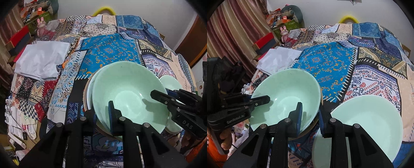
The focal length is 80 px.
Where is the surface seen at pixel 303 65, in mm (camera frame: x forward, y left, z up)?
(266, 17, 69)

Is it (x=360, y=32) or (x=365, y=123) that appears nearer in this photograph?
(x=365, y=123)

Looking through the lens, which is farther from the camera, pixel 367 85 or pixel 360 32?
pixel 360 32

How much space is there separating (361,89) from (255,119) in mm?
236

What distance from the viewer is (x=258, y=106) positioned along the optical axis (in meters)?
0.15

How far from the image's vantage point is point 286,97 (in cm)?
17.7

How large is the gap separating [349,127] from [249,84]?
32.41 inches

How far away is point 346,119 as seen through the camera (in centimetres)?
12.3

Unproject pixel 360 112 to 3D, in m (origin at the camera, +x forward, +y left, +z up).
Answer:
(0.121, -0.097, -0.050)

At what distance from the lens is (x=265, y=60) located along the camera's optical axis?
623mm

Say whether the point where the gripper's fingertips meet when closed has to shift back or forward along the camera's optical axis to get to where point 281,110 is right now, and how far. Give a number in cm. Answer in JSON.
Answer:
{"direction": "forward", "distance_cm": 3.3}

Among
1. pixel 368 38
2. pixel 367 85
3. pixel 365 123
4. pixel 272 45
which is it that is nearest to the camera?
pixel 365 123

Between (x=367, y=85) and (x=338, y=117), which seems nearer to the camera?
(x=338, y=117)

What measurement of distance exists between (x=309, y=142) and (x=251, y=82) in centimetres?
71.1

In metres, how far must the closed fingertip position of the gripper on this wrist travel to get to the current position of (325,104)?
0.06

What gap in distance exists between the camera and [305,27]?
1.40 meters

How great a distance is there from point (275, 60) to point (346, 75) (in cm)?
58.5

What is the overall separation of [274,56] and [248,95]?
576 mm

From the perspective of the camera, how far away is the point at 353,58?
0.23 m

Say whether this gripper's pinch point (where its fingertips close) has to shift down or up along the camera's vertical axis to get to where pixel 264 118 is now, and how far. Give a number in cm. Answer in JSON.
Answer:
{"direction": "down", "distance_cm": 3.2}

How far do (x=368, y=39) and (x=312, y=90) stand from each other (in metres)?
0.59

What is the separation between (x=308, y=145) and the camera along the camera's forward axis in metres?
0.13

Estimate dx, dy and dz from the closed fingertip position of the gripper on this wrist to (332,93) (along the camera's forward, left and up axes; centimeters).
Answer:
(5.5, -5.7, 1.8)

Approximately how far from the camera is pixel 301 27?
135.4cm

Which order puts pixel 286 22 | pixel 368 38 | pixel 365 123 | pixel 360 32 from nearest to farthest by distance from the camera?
pixel 365 123 < pixel 368 38 < pixel 360 32 < pixel 286 22

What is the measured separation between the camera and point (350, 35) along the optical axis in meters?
0.46

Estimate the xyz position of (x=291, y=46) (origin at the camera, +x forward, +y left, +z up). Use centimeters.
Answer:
(72.6, 16.2, 39.4)
